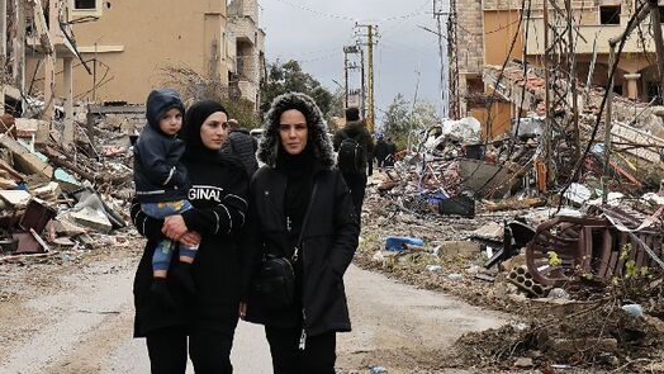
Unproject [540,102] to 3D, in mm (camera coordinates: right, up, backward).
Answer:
(5747, 2351, -33122)

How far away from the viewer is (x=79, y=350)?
907cm

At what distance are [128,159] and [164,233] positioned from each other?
99.0ft

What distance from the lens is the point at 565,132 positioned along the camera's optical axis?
2488 cm

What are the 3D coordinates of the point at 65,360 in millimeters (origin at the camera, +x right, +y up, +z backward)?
(-1939, -1263, -8603)

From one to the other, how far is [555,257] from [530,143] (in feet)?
57.8

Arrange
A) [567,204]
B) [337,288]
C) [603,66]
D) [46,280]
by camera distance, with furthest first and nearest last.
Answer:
[603,66]
[567,204]
[46,280]
[337,288]

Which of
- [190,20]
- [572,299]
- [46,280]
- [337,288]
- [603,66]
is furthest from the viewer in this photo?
[190,20]

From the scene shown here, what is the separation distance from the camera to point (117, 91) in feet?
197

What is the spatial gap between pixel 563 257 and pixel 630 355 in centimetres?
327

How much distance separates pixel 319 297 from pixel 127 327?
5284mm

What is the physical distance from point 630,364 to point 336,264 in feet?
12.6

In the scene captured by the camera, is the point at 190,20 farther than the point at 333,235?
Yes

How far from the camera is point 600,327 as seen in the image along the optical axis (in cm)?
912

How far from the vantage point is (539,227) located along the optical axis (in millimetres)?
12085

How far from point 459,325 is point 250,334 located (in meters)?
1.98

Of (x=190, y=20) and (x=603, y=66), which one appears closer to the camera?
(x=603, y=66)

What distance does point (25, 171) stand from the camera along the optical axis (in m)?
22.4

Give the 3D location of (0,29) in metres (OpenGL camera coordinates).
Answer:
(-7.42, 3.51, -26.14)

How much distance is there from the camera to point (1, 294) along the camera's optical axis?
12.8m

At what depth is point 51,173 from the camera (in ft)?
74.9

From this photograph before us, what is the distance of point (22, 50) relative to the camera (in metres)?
30.0

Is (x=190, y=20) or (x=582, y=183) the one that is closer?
(x=582, y=183)
